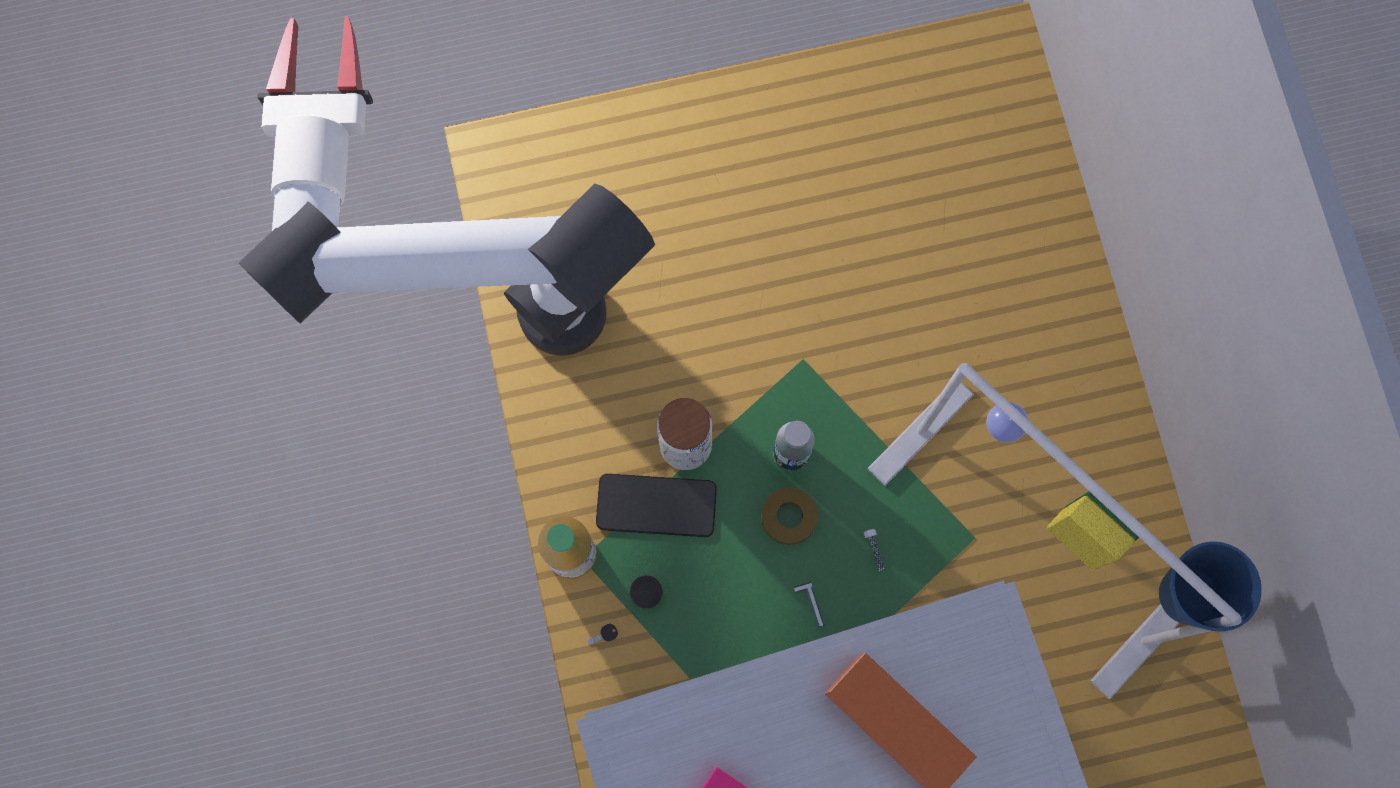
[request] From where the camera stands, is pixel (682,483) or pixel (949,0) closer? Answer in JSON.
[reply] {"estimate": "pixel (682,483)"}
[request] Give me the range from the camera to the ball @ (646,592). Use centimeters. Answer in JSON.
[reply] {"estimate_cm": 183}
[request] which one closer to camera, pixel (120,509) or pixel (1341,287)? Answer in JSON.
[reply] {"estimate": "pixel (1341,287)"}
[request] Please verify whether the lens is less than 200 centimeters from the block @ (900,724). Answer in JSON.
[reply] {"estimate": true}
